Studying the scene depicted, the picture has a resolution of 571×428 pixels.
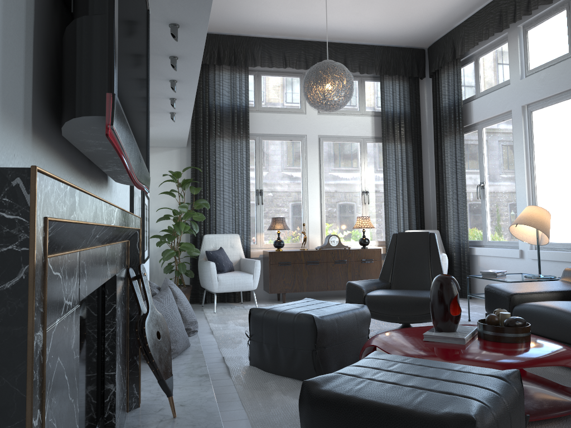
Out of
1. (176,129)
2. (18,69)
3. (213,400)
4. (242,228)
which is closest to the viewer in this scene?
(18,69)

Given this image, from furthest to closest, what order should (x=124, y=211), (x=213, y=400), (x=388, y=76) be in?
(x=388, y=76)
(x=213, y=400)
(x=124, y=211)

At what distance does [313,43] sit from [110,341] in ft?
17.9

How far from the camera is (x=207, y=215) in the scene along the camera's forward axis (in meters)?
5.92

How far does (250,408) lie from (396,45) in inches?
217

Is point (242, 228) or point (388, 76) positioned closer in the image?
point (242, 228)

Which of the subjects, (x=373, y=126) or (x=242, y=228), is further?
(x=373, y=126)

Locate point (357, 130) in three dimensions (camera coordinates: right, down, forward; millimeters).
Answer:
(964, -848, 6595)

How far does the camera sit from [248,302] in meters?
5.93

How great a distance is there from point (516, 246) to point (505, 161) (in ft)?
3.06

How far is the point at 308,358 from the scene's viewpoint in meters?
2.76

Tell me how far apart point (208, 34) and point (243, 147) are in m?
1.46

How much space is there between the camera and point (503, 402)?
1437 mm

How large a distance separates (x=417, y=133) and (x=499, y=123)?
133 centimetres

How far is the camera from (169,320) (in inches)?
110

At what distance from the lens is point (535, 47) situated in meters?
4.98

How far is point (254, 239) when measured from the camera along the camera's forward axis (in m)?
6.19

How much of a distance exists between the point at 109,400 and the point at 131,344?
0.44 meters

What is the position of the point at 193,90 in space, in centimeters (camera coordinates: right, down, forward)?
(-67, -76, 360)

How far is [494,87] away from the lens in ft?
18.2

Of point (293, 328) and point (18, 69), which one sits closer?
point (18, 69)

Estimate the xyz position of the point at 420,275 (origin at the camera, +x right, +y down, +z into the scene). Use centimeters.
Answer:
(112, 67, 410)

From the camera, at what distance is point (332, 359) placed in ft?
9.24
